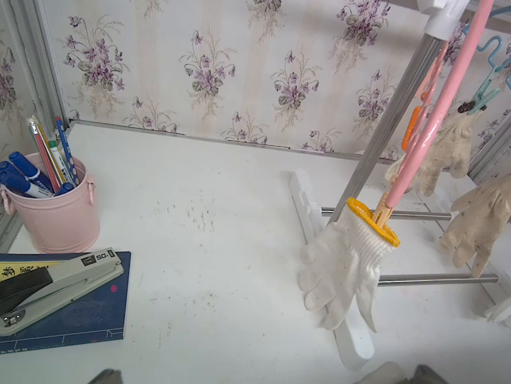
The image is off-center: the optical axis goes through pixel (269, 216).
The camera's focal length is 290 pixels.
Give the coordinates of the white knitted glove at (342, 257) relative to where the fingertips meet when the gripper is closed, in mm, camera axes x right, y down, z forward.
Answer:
(102, 1, 298)
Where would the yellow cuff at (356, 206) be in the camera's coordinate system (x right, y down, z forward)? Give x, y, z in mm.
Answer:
(107, -11, 346)
